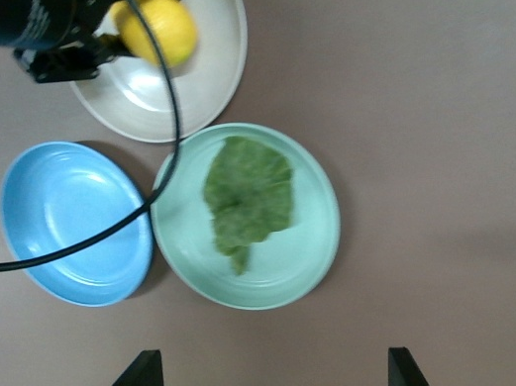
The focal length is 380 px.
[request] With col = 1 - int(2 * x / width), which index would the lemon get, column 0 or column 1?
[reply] Column 1.
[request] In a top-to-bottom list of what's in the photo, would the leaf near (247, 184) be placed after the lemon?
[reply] Yes.
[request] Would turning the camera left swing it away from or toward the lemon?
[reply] Toward.
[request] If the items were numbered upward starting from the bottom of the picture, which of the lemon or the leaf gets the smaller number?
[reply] The leaf.
